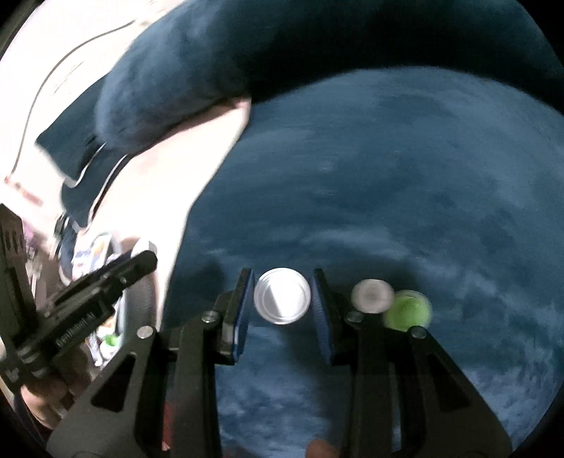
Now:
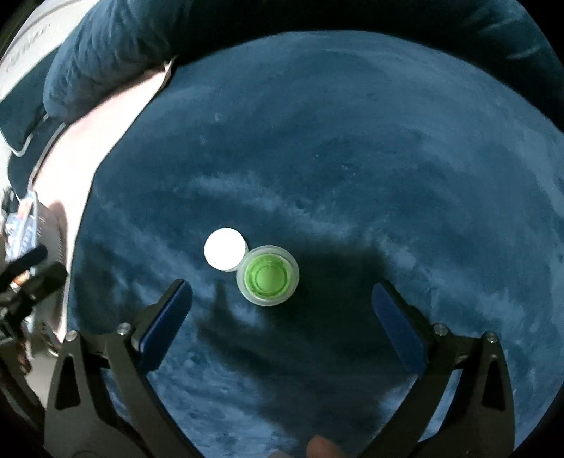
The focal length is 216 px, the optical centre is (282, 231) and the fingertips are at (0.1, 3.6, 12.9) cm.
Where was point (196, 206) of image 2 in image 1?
[330, 256]
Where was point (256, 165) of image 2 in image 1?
[380, 217]
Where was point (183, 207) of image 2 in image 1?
[315, 257]
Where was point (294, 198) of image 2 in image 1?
[414, 248]
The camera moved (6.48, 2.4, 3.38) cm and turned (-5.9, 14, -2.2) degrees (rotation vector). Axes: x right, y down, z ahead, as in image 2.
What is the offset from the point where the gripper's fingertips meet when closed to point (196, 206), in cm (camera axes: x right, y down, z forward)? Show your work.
Match in image 1: (330, 256)
Lens distortion: too large to triangulate
Estimated depth: about 16.7 cm
Right of the camera: about -7.1 cm
Down from the camera: about -2.1 cm
Offset = (right, down, depth) - fingertips = (-7.1, -2.1, 16.7) - (0.1, 3.6, 12.9) = (-7.2, -5.7, 3.8) cm
Between the fingers? no
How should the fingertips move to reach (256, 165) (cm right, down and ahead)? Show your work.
Match in image 1: (380, 217)
Lens distortion: too large to triangulate
Estimated depth: about 17.0 cm
Right of the camera: about -2.2 cm
Down from the camera: about -5.4 cm
Offset = (right, down, depth) - fingertips = (-2.2, -5.4, 17.0) - (0.1, 3.6, 12.9) = (-2.3, -9.0, 4.1) cm
Between the fingers? no
